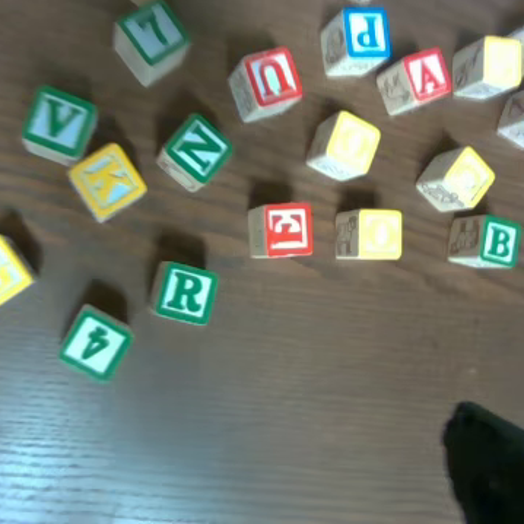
How far left or right of the fingertips is the green block at column 99, row 336? Answer: 5.8 centimeters to the left
If we only count the gripper's forward direction, how far is the green block at column 99, row 336 from the fingertips? Answer: 13.4 centimeters
